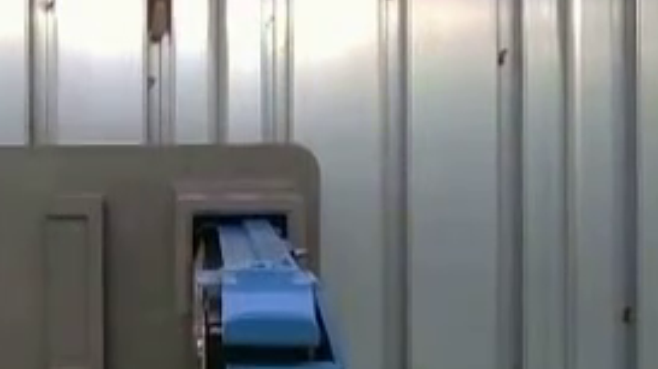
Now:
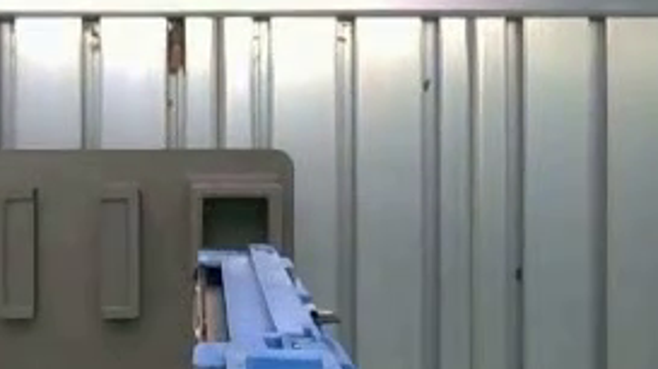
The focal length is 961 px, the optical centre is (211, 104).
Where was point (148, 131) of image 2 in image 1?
[120, 121]
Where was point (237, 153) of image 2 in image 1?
[242, 150]
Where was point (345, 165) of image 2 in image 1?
[392, 166]
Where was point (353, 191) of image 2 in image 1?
[402, 203]
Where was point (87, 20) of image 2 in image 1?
out of view
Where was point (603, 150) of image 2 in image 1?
out of view
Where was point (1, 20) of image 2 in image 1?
out of view
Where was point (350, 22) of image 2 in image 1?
out of view
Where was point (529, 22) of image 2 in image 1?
out of view
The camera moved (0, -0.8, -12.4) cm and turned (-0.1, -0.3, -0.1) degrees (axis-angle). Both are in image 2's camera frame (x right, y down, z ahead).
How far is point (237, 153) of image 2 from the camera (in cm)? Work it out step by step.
Match in image 1: (242, 150)
Lens distortion: small
Without the rotation = (242, 150) rotated by (0.1, 0.3, 0.1) degrees = (247, 148)
Parallax in x = 247 - 237 = 10 px
Pixels from centre = 247 - 211 = 36 px
Depth = (focal length * move right - pixels from centre * move ahead) / parallax = (961 * 0 - 36 * (-12.4)) / 10 = (0 - (-446.4)) / 10 = 446.4 / 10 = 44.6 cm
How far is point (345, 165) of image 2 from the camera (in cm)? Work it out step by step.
Match in image 1: (392, 166)
Lens distortion: small
Without the rotation = (392, 166) rotated by (0.1, 0.3, 0.1) degrees = (397, 165)
Parallax in x = 397 - 345 = 52 px
Pixels from centre = 397 - 211 = 186 px
Depth = (focal length * move right - pixels from centre * move ahead) / parallax = (961 * 0 - 186 * (-12.4)) / 52 = (0 - (-2306.4)) / 52 = 2306.4 / 52 = 44.4 cm
